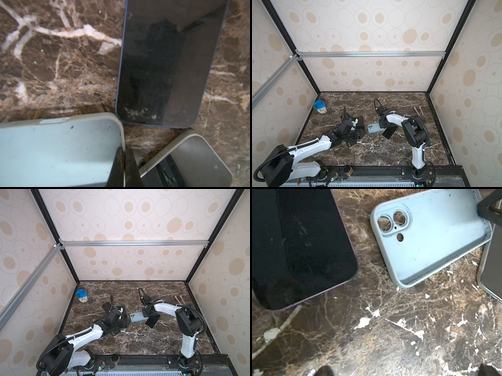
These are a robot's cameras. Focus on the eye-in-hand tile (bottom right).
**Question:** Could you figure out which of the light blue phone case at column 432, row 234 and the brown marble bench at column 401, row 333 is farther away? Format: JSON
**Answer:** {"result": "light blue phone case"}

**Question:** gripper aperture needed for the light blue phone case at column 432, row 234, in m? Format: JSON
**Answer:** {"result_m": 0.08}

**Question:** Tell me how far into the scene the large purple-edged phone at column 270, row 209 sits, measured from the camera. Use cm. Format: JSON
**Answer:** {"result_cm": 14}

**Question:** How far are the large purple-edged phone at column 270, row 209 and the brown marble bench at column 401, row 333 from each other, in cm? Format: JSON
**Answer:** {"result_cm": 14}

